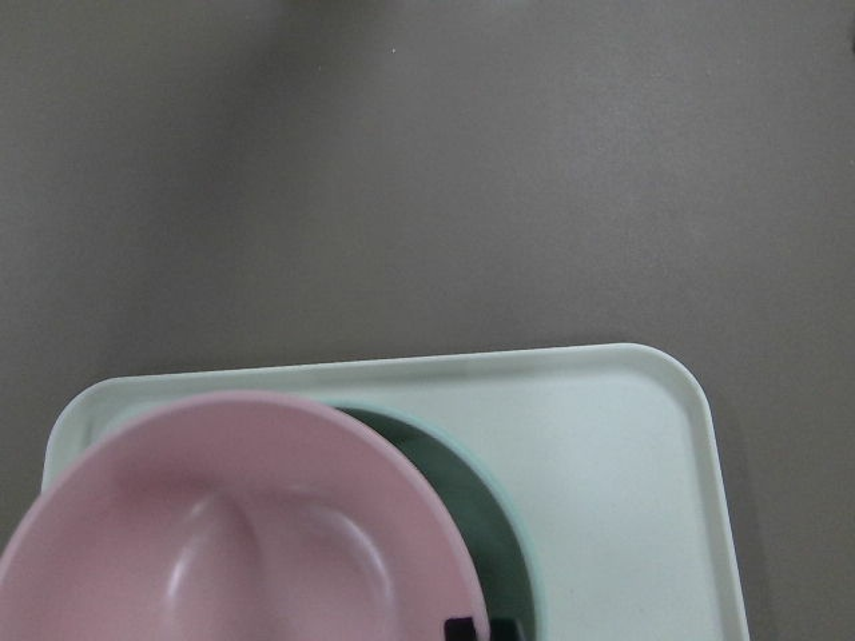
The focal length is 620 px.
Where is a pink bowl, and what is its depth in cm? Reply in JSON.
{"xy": [242, 514], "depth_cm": 21.3}
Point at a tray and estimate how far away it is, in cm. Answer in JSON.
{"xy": [595, 437], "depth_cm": 28.0}
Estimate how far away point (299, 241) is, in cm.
32.4
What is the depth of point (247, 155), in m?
0.342
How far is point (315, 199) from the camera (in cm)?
33.0
